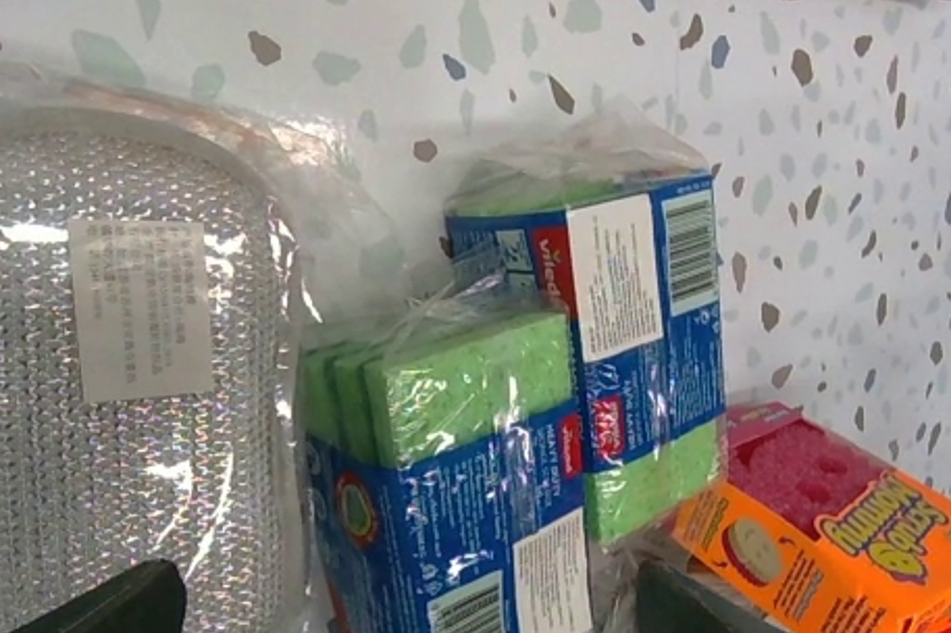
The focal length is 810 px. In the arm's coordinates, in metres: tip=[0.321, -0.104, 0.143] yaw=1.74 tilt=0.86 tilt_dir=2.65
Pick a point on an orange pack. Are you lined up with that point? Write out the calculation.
Orange pack: at (841, 546)
Where the gripper would land if lowered vertically: (243, 486)
Offset right in the picture ≈ 0.235 m
Offset up in the picture ≈ -0.052 m
Picture right, in the arm's axes = (cos(yaw), sin(yaw)) = (cos(1.74), sin(1.74)) = (-0.168, 0.986)
Picture up, in the arm's axes = (-sin(yaw), cos(yaw)) = (-0.986, -0.168)
Move = offset right × picture right + offset up × picture up = 0.235 × (-0.168, 0.986) + (-0.052) × (-0.986, -0.168) = (0.012, 0.240) m
New position = tip + move = (0.321, -0.104) + (0.012, 0.240) = (0.333, 0.136) m
Length of the move = √(0.012² + 0.240²) = 0.240 m
Lined up (within 0.02 m)? 0.240 ≥ 0.02, so no
